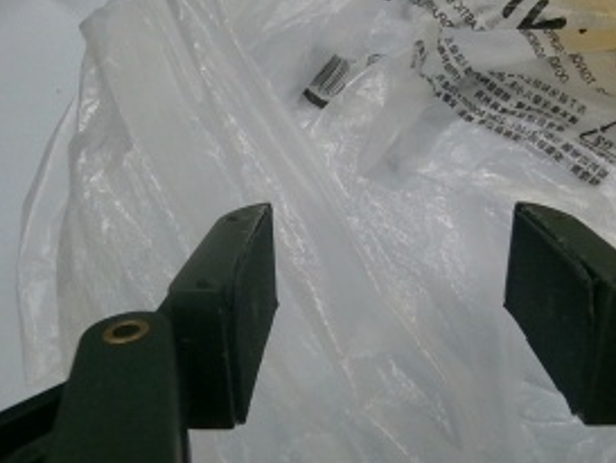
Which is nearer to the camera, would you say: the surface at <407, 23> or the surface at <305, 335>?
The surface at <305, 335>
So how far away from us is the surface at <382, 199> in this picture? Roughly is fine.
Roughly 17 cm
The surface at <495, 195> is it farther from camera than the surface at <41, 294>?
No
At what distance from the camera does the surface at <298, 441> appear? Roughly is fine.
Roughly 15 cm
Please estimate how far the surface at <407, 23> lies from the surface at <305, 335>. Roughly is fine.
Roughly 12 cm
Distance between the surface at <382, 199> and the surface at <41, 294> please
Roughly is fine.
Roughly 14 cm
how far away is the surface at <605, 172> from the camera in this shot
Roughly is fine.
Roughly 16 cm
